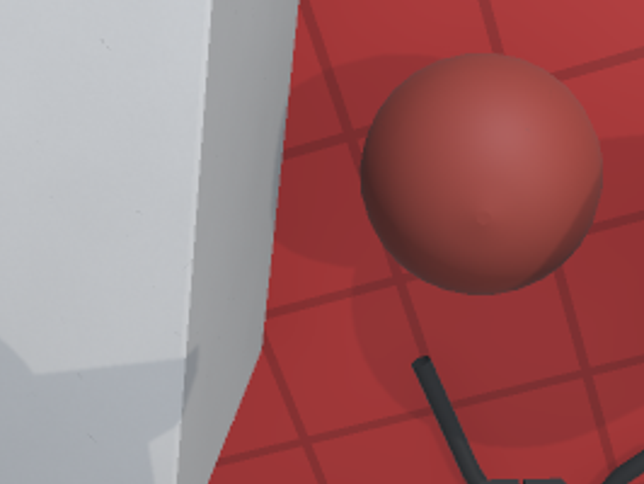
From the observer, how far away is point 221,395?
216 mm

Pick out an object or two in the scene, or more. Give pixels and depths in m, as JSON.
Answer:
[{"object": "ball", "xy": [480, 173], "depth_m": 0.188}]

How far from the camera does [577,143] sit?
0.636 feet

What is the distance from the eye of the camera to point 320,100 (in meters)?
0.244

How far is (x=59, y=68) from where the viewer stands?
0.152m

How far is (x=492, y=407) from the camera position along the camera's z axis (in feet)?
0.893

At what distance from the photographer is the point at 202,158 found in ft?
0.513
